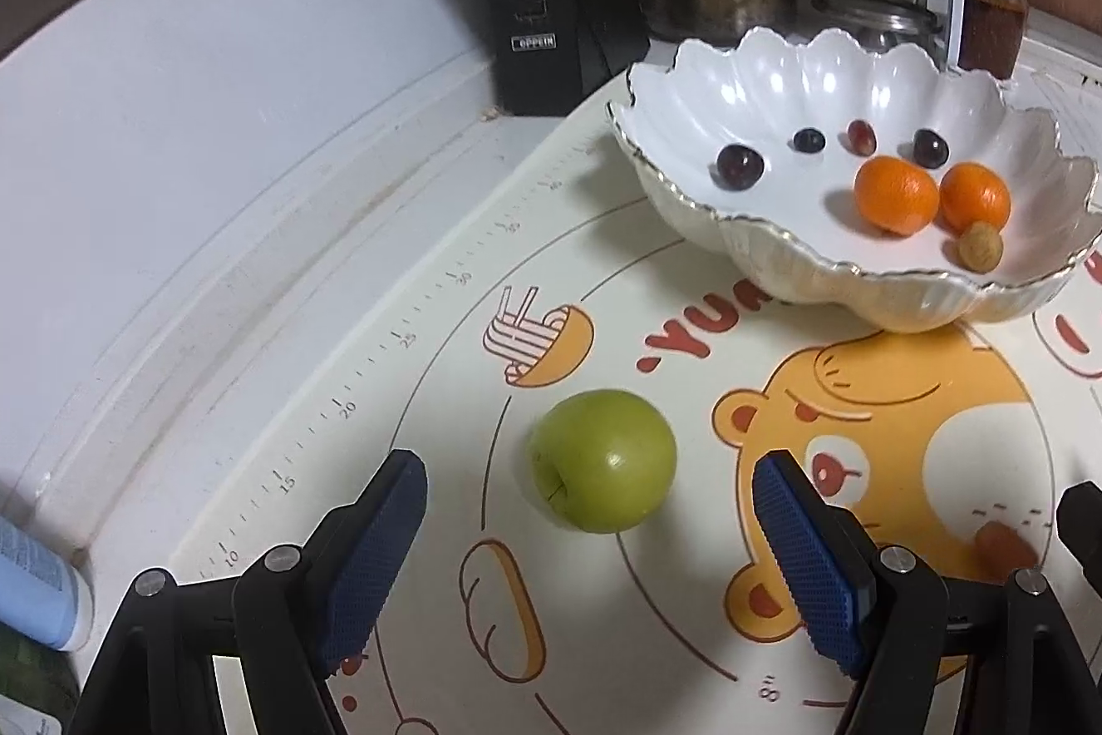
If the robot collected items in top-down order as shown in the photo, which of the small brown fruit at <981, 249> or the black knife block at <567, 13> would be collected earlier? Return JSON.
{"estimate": "the black knife block"}

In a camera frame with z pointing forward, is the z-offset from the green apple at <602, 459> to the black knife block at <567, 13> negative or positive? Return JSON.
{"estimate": "positive"}

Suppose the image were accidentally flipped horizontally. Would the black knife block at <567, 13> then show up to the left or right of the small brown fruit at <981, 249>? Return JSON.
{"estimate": "right"}

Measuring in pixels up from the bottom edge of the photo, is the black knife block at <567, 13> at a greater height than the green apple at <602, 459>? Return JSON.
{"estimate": "yes"}

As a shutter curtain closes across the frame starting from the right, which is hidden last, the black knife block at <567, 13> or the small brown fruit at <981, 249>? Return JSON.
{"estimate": "the black knife block"}

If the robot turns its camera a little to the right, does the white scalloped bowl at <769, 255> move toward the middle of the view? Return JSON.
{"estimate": "yes"}

